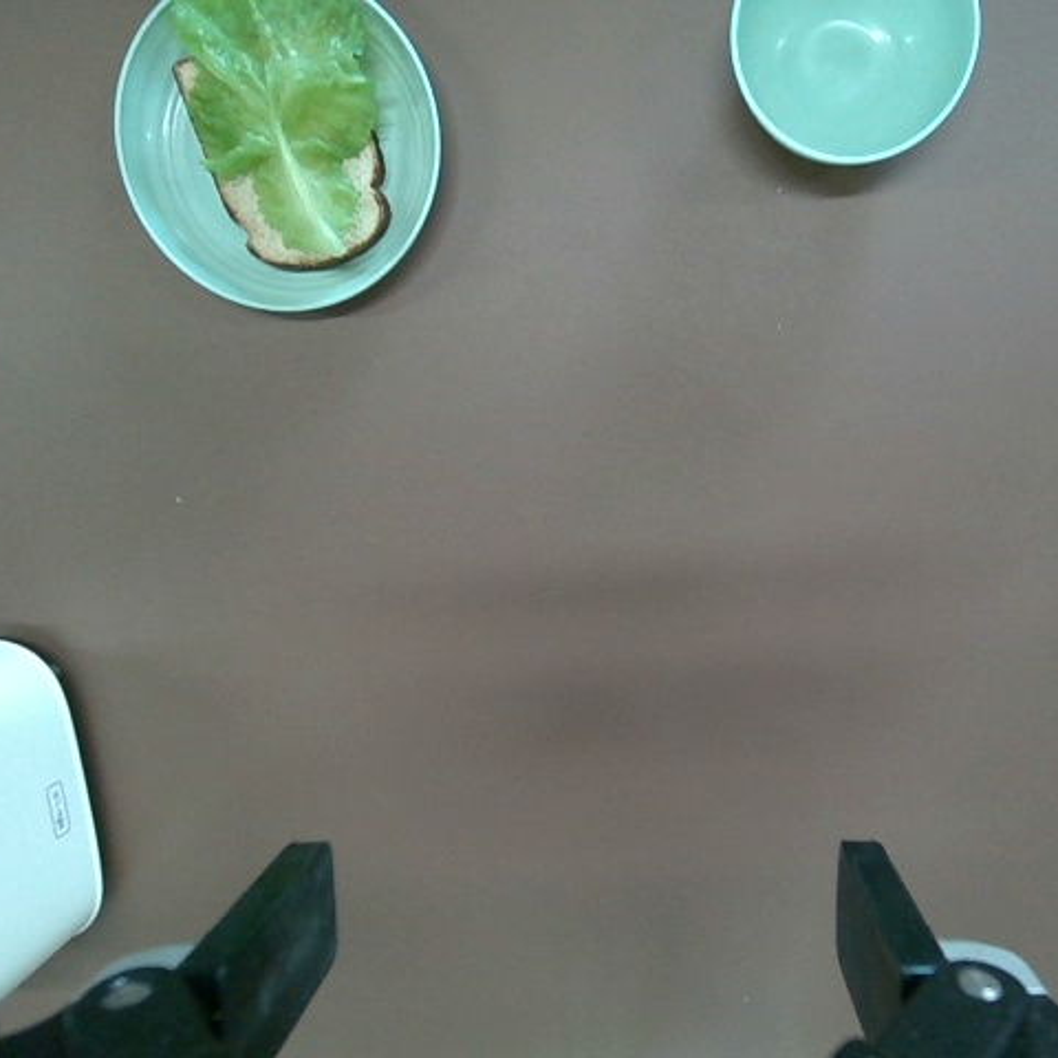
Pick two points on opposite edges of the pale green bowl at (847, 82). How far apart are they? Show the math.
Actual size ≈ 12.5 cm
Edge pixels: (739, 82), (966, 82)
Apparent size = 966 - 739 = 227 px
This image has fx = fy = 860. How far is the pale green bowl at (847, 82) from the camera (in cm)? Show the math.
Distance = focal length × actual size / apparent size = 860 × 12.5 / 227 = 47.4 cm
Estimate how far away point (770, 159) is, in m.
0.522
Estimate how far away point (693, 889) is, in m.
0.613
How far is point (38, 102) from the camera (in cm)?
53.6
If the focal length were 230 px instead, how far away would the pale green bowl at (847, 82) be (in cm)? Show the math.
Distance = focal length × actual size / apparent size = 230 × 12.5 / 227 = 12.7 cm
